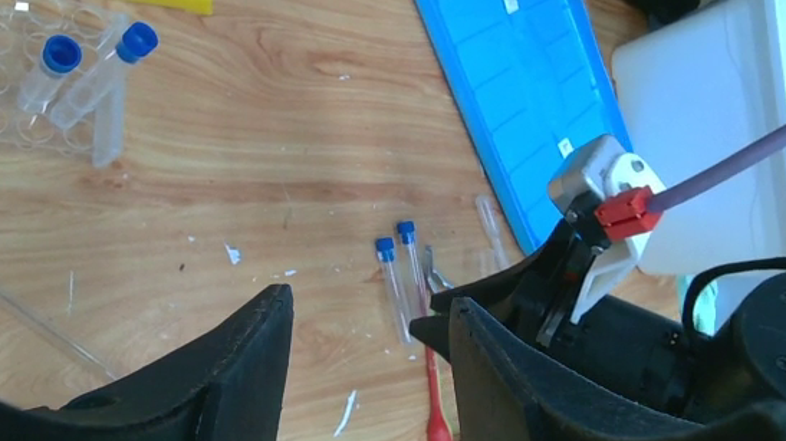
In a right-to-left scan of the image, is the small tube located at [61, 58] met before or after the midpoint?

After.

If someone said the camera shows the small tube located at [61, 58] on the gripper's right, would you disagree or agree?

Disagree.

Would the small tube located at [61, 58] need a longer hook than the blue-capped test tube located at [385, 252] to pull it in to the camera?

No.

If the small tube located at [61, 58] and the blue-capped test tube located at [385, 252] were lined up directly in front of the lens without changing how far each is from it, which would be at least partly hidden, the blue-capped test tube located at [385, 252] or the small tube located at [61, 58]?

The blue-capped test tube.

